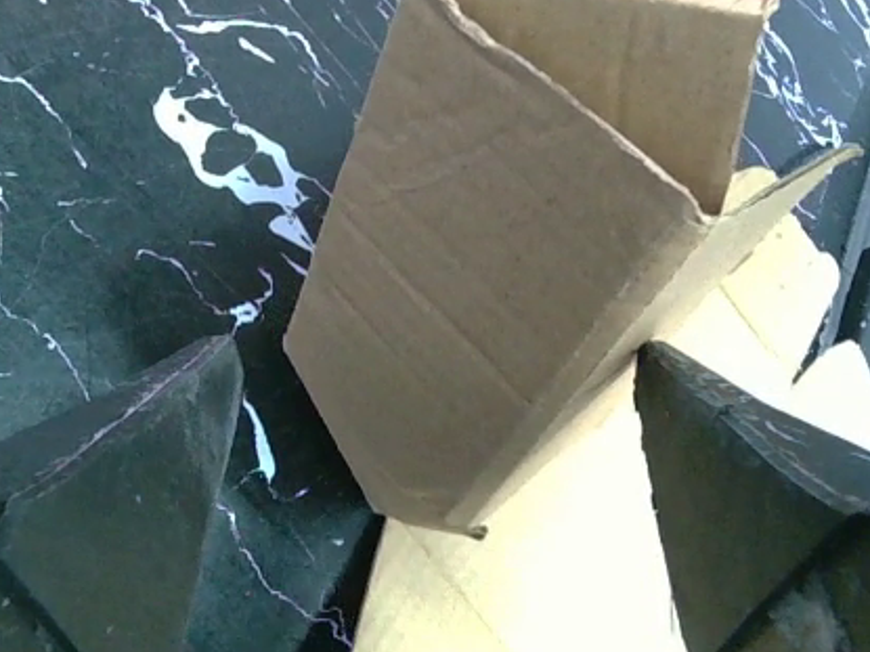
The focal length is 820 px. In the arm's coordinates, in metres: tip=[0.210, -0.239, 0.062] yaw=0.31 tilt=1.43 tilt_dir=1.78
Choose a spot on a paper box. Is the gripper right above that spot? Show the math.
Paper box: at (525, 227)
Spot straight below the gripper: (430, 363)
Gap right in the picture: about -0.011 m, after correcting for the viewing angle (in raw pixels, the point is right of the landing spot)
Gap up in the picture: about 0.004 m
Picture right, in the arm's axes = (cos(yaw), sin(yaw)) = (cos(0.31), sin(0.31)) = (0.952, 0.305)
Picture up, in the arm's axes = (-sin(yaw), cos(yaw)) = (-0.305, 0.952)
Move = gap right * picture right + gap up * picture up = -0.011 * (0.952, 0.305) + 0.004 * (-0.305, 0.952) = (-0.012, 0.000) m
New position = tip + move = (0.210, -0.239) + (-0.012, 0.000) = (0.198, -0.239) m
Length of the move = sqrt((-0.012)^2 + 0.000^2) = 0.012 m
Lined up (within 0.02 m)? 0.012 < 0.02, so yes
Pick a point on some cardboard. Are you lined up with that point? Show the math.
Cardboard: at (529, 638)
Spot straight below the gripper: (430, 363)
Gap right in the picture: about 0.067 m
Gap up in the picture: about -0.038 m
Picture right, in the arm's axes = (cos(yaw), sin(yaw)) = (cos(0.31), sin(0.31)) = (0.952, 0.305)
Picture up, in the arm's axes = (-sin(yaw), cos(yaw)) = (-0.305, 0.952)
Move = gap right * picture right + gap up * picture up = 0.067 * (0.952, 0.305) + (-0.038) * (-0.305, 0.952) = (0.075, -0.016) m
New position = tip + move = (0.210, -0.239) + (0.075, -0.016) = (0.285, -0.255) m
Length of the move = sqrt(0.075^2 + (-0.016)^2) = 0.077 m
Lined up (within 0.02 m)? 0.077 >= 0.02, so no
